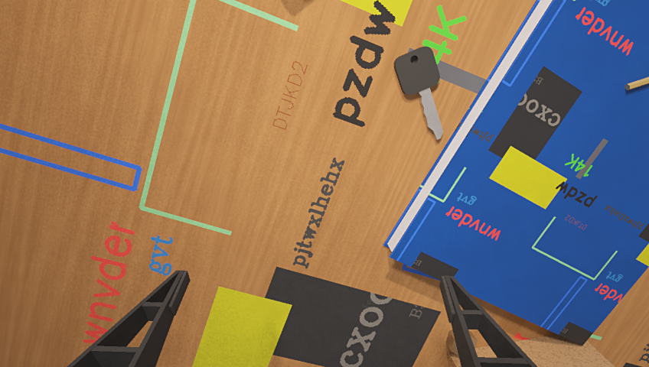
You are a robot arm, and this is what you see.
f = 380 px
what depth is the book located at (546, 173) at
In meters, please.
~0.205 metres.

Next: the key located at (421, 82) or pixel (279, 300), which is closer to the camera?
The key located at (421, 82).

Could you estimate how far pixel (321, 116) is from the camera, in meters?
~0.200 metres.

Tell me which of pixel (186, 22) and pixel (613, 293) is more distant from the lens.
Pixel (613, 293).

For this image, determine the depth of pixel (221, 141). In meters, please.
~0.200 metres.

